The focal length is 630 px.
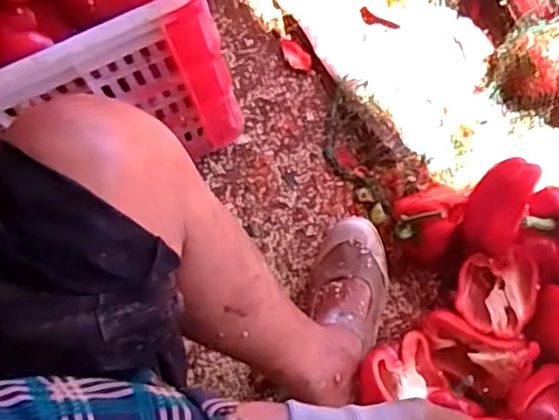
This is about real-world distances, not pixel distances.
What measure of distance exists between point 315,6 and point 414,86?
0.182 m

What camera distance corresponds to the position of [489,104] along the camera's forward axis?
786 millimetres

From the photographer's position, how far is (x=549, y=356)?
636mm

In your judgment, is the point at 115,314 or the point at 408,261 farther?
the point at 408,261

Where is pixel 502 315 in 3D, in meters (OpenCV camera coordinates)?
(0.246, 0.117, 0.667)

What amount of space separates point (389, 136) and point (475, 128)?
11.0cm

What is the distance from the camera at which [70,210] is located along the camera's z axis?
1.253ft

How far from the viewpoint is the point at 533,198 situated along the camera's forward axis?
65.9 cm

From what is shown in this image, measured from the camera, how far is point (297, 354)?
562mm

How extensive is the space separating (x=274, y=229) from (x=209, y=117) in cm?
15.6

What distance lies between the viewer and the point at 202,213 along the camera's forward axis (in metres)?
0.452

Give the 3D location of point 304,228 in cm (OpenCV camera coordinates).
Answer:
(3.3, 2.4, 79.3)

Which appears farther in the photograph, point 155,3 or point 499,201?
point 499,201

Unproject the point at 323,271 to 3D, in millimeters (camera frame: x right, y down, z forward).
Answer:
(53, 73, 736)

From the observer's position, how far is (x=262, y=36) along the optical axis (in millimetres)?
891

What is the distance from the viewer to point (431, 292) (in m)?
0.746

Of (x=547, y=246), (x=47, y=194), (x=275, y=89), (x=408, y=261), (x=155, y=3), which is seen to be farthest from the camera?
(x=275, y=89)

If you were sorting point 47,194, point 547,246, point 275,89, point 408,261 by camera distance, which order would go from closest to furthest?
point 47,194 → point 547,246 → point 408,261 → point 275,89

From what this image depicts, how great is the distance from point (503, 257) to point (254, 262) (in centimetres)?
31.7

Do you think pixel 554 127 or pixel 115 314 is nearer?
pixel 115 314

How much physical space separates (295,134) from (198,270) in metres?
0.407

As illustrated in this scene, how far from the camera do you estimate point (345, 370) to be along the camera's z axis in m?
0.631

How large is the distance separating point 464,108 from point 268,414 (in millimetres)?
527
